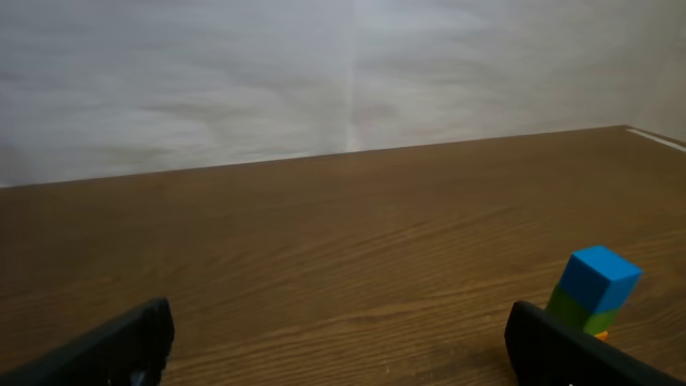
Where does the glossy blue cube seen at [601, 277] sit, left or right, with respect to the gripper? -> Right.
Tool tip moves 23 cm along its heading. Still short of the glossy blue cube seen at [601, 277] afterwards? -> No
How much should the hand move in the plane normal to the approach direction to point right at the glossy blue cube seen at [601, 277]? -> 14.9 cm to the right; 5.8 cm down.
